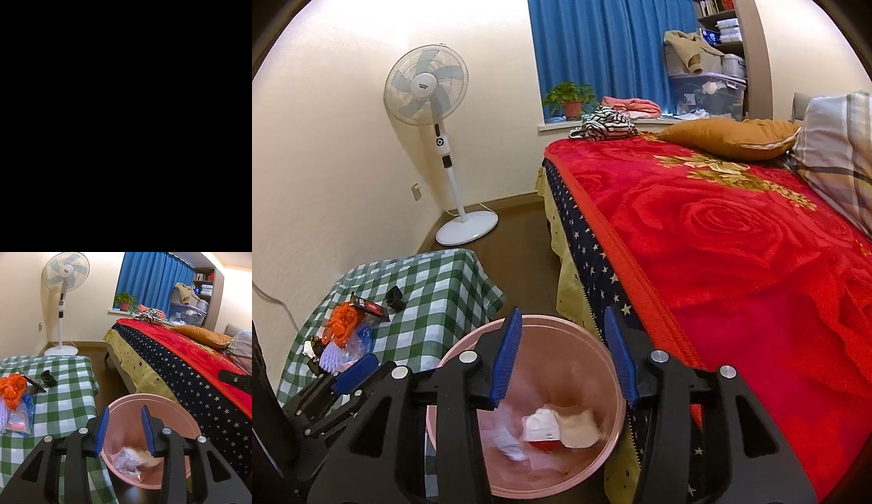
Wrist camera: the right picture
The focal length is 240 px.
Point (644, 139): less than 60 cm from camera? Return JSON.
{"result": false}
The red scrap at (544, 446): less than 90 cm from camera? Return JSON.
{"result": true}
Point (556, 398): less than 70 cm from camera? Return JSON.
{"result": true}
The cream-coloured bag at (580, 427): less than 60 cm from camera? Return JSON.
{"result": true}
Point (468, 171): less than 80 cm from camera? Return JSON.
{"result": false}
